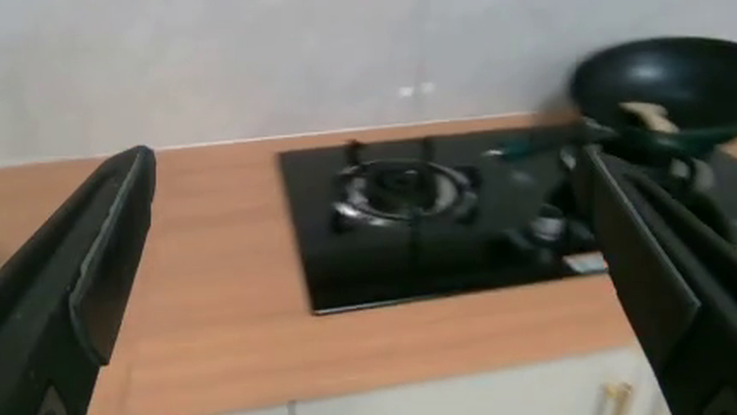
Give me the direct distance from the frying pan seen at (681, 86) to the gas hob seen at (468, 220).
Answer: 48.4 centimetres.
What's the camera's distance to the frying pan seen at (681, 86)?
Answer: 97.3 centimetres.
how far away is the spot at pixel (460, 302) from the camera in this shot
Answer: 65.2 centimetres.
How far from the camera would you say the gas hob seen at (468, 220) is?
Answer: 79.2 centimetres.
